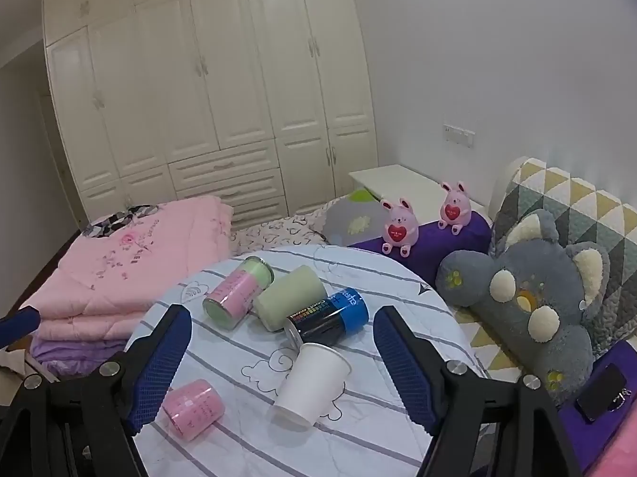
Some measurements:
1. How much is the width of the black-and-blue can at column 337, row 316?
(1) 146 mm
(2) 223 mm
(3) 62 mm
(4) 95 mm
3
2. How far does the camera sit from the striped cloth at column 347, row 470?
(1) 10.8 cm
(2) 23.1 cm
2
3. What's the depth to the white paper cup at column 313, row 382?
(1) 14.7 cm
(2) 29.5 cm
2
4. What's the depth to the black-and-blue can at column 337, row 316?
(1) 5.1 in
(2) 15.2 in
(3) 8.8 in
2
